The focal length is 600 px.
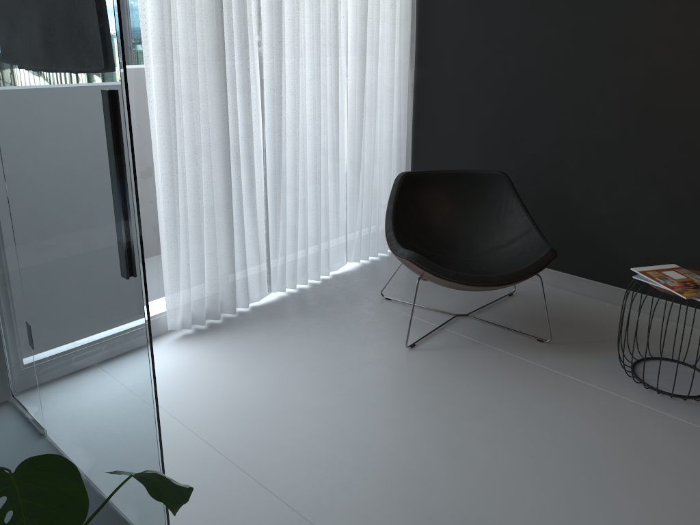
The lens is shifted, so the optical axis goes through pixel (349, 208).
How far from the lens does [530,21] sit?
128 inches

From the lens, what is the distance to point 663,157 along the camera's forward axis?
2.93 m

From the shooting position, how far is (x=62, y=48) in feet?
3.86

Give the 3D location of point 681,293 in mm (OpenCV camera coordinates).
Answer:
(1253, 321, 2284)

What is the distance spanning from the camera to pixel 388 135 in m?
3.72

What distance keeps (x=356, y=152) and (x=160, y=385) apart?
1708 millimetres

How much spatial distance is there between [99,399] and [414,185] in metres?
2.11

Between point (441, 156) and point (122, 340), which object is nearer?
point (122, 340)

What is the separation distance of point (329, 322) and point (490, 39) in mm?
1819

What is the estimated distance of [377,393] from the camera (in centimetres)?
243

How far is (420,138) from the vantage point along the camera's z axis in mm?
3899

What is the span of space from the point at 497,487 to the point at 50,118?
168 cm

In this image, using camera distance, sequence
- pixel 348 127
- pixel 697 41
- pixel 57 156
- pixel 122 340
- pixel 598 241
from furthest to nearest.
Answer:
pixel 348 127 > pixel 598 241 > pixel 697 41 > pixel 122 340 > pixel 57 156

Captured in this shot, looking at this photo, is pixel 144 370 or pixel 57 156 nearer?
pixel 57 156

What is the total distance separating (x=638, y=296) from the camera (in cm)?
314

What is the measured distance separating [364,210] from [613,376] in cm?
172

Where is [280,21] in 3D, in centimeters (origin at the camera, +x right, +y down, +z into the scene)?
(-33, -90, 290)

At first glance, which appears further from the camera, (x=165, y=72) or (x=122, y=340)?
(x=165, y=72)

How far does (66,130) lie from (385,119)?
8.67ft

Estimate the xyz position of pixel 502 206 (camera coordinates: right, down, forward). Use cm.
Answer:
(80, -1, 319)

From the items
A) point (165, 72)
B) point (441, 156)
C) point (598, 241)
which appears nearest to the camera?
point (165, 72)

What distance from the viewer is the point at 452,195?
326cm

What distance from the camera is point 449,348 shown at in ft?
9.12
